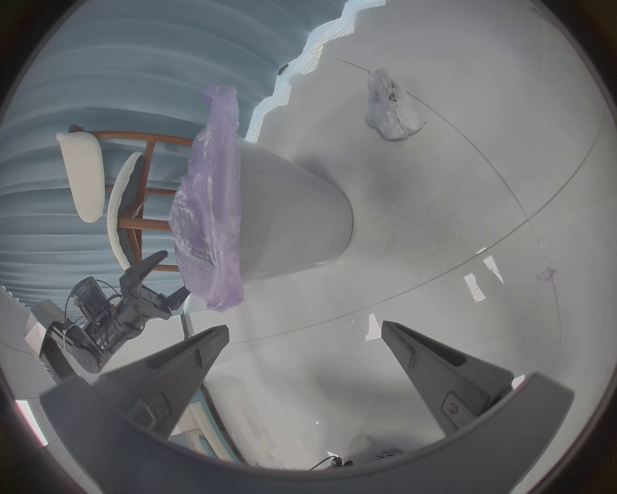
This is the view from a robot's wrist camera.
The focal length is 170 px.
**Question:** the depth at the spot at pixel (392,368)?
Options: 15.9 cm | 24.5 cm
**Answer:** 24.5 cm

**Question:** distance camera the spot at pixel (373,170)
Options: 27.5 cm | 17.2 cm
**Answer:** 27.5 cm

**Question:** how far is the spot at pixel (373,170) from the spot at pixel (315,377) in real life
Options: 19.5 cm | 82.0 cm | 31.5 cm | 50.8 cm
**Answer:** 50.8 cm

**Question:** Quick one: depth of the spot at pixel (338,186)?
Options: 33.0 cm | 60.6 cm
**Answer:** 33.0 cm

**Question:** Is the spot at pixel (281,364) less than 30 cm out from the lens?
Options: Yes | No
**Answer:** No

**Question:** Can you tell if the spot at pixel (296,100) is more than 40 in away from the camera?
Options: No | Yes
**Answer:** No

